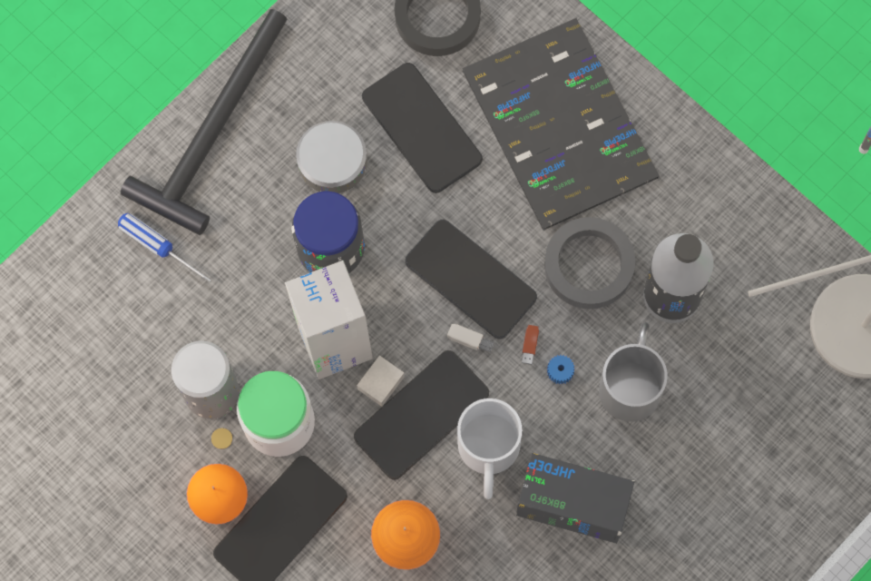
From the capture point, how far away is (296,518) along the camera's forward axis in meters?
2.526

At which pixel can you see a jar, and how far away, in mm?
(327, 231), 2519 mm

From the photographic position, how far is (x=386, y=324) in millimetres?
2597

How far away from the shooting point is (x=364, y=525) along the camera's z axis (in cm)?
253.1

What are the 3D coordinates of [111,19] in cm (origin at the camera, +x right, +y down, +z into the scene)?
(-53.4, -44.6, 357.3)

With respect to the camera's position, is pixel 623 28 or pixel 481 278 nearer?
pixel 481 278

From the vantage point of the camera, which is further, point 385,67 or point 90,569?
point 385,67

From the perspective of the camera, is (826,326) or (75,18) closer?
(826,326)

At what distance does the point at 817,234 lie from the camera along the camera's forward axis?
2.619 m

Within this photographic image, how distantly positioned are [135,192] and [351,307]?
14.73 inches

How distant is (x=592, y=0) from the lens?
3.570 metres

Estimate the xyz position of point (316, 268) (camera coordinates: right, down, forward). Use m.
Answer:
(-0.141, -0.026, 2.573)

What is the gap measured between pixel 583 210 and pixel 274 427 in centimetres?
46.9

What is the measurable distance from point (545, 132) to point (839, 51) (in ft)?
3.447

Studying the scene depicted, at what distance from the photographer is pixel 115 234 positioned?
2.632 metres

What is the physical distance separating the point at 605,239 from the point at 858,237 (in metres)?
0.959

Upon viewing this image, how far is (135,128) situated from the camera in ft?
11.550

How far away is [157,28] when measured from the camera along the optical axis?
3.567m
